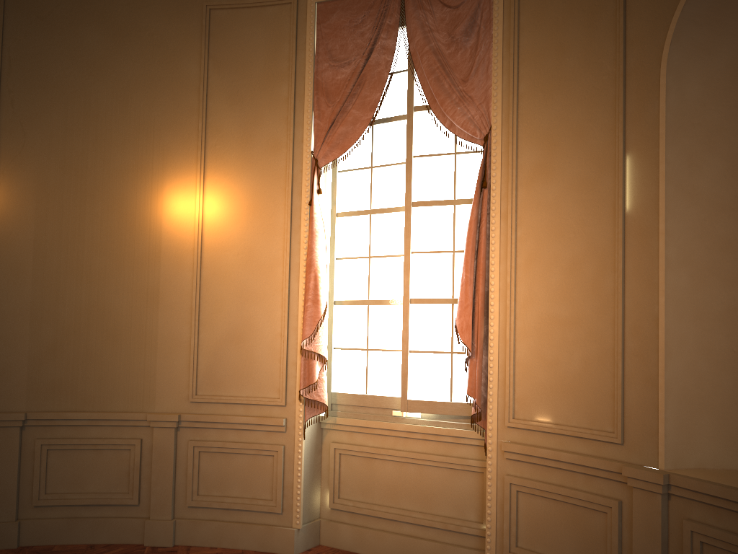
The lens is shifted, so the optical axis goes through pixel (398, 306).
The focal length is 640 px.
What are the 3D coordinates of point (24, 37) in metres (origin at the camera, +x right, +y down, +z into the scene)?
(-2.58, -1.86, 4.41)

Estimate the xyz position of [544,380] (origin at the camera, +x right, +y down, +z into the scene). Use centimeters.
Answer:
(77, 39, 337)

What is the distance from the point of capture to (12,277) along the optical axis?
4.33 meters

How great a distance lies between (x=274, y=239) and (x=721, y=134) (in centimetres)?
277

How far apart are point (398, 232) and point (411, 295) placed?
1.55 ft

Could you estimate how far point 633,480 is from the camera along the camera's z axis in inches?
113

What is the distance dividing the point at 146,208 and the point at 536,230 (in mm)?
2733

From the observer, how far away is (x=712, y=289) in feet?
9.50

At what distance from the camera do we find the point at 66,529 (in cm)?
431

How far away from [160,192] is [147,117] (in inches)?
21.6

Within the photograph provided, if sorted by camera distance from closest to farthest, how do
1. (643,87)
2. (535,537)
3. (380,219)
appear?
(643,87)
(535,537)
(380,219)

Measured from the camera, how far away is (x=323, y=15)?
437cm

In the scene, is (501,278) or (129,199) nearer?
(501,278)

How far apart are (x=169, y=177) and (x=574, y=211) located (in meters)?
2.83

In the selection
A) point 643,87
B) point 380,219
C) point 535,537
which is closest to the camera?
point 643,87

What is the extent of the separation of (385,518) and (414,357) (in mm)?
1100

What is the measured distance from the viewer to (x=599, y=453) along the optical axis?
10.2ft

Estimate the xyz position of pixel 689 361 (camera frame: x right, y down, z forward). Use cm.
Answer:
(131, 25, 287)

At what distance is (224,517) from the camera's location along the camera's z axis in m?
4.35

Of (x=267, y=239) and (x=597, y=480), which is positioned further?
(x=267, y=239)

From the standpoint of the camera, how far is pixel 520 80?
3572 mm

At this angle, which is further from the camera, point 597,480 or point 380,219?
point 380,219

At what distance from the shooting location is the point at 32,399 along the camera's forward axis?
171 inches
